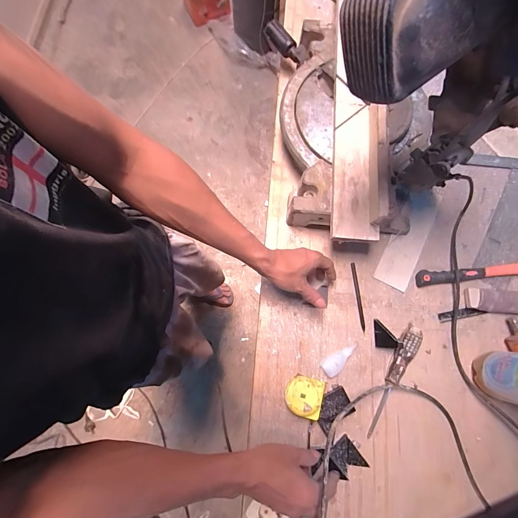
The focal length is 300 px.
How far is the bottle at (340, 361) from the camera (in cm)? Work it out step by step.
Endpoints: (324, 373), (357, 344)
Actual size ≈ 8.4 cm
Size in the image = sqrt((357 - 324)^2 + (373 - 344)^2) = 44 px
Depth = focal length * actual size / size in the image = 300 * 8.4 / 44 = 57.3 cm
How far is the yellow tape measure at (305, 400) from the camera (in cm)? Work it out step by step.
Endpoints: (309, 376), (299, 416)
Actual size ≈ 7.4 cm
Size in the image = sqrt((309 - 299)^2 + (416 - 376)^2) = 41 px
Depth = focal length * actual size / size in the image = 300 * 7.4 / 41 = 54.1 cm
